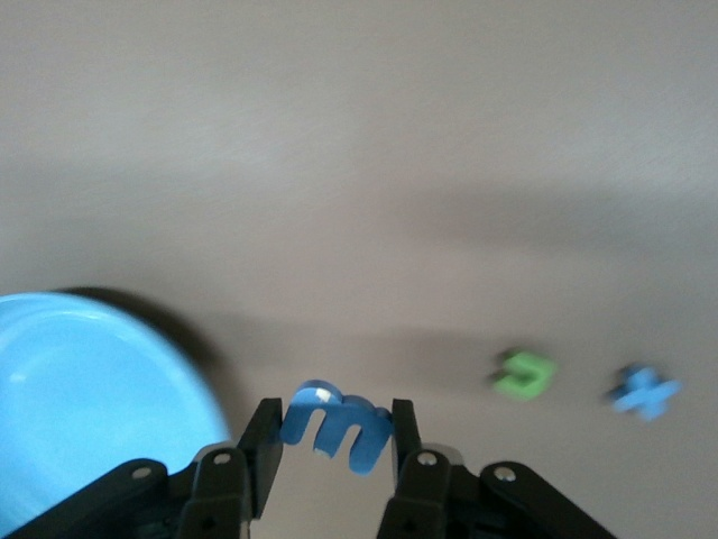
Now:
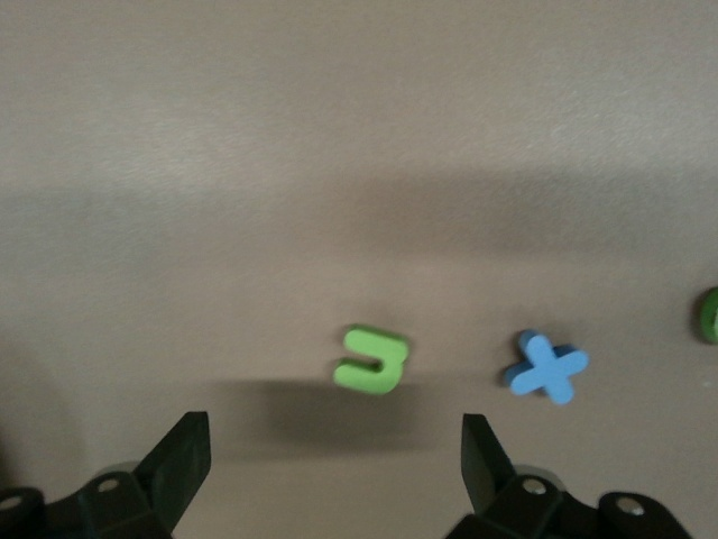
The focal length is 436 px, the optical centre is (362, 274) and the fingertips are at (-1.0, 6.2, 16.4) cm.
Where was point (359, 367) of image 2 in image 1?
[512, 381]
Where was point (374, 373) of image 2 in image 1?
[521, 386]
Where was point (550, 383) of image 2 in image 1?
[639, 406]
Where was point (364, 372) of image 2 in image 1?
[514, 385]
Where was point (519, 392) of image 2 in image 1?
[617, 410]
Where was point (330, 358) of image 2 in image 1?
[491, 371]
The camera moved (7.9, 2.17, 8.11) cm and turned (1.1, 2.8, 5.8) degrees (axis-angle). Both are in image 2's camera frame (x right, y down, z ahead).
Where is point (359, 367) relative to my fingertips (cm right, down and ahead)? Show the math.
Match in image 1: (512, 381)
Lens distortion: small
Corrected for the turn = (512, 381) rotated by (-1.1, -2.8, -5.8) degrees = (499, 374)
Disparity in x = 499 − 359 = 140 px
Pixels from centre = 499 − 362 = 137 px
Depth = (focal length × move right − pixels from centre × move ahead) / disparity = (436 × 7.9 − 137 × 8.11) / 140 = (3444.4 − 1111.07) / 140 = 2333.33 / 140 = 16.7 cm
Right of the camera = (x − centre x) × depth / focal length = (359 − 362) × 16.7 / 436 = -0.1 cm
Down from the camera = (y − centre y) × depth / focal length = (367 − 274) × 16.7 / 436 = 3.6 cm
From the fingertips = (right, down, depth) − fingertips = (-0.1, 3.6, 16.7) − (-1.0, 6.2, 16.4) = (0.9, -2.6, 0.3) cm
Between the fingers? no
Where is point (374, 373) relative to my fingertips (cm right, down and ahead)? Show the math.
Match in image 1: (521, 386)
Lens distortion: small
Corrected for the turn = (521, 386) rotated by (-1.1, -2.8, -5.8) degrees = (509, 378)
Disparity in x = 509 − 374 = 135 px
Pixels from centre = 509 − 362 = 147 px
Depth = (focal length × move right − pixels from centre × move ahead) / disparity = (436 × 7.9 − 147 × 8.11) / 135 = (3444.4 − 1192.17) / 135 = 2252.23 / 135 = 16.7 cm
Right of the camera = (x − centre x) × depth / focal length = (374 − 362) × 16.7 / 436 = 0.5 cm
Down from the camera = (y − centre y) × depth / focal length = (373 − 274) × 16.7 / 436 = 3.8 cm
From the fingertips = (right, down, depth) − fingertips = (0.5, 3.8, 16.7) − (-1.0, 6.2, 16.4) = (1.5, -2.4, 0.3) cm
Between the fingers? no
